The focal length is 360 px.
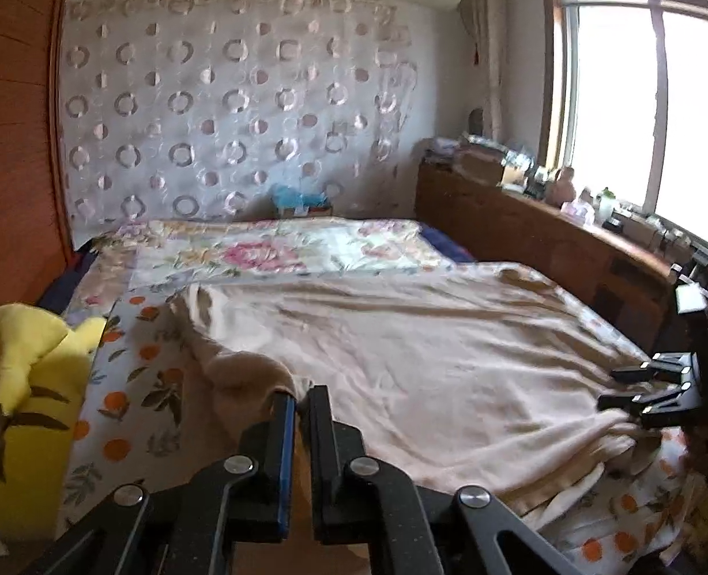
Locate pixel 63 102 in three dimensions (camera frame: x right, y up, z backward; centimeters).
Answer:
(-150.2, 106.0, -124.3)

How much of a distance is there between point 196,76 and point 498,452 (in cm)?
204.4

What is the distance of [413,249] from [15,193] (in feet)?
4.389

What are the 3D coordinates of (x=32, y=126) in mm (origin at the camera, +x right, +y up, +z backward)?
(-859, 480, -603)

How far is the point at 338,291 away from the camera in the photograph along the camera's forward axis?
0.410m

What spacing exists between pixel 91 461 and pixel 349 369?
212mm

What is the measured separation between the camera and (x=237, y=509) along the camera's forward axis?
6.1 centimetres

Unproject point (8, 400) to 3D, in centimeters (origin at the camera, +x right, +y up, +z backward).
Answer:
(-36.6, -11.8, -23.1)

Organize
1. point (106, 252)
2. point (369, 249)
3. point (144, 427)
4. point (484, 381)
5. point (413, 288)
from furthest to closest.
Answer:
1. point (369, 249)
2. point (106, 252)
3. point (413, 288)
4. point (484, 381)
5. point (144, 427)

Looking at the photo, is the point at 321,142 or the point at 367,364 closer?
the point at 367,364

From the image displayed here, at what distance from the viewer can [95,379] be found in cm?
22.7

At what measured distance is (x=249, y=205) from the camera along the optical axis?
1.993 m

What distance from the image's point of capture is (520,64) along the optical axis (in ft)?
5.795

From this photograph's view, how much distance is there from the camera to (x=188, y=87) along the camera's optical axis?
1.547 m

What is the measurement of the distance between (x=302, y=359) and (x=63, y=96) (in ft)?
6.832

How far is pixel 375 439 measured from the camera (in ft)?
0.737

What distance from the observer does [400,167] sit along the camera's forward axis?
2266 mm

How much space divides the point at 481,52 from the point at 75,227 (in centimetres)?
274.8

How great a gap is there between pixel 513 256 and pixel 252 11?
1.916 m

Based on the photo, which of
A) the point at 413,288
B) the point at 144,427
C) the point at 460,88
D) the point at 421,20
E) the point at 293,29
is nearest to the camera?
the point at 144,427

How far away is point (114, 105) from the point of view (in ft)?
4.600

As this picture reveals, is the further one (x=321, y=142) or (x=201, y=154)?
(x=321, y=142)

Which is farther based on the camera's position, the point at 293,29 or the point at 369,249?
the point at 293,29
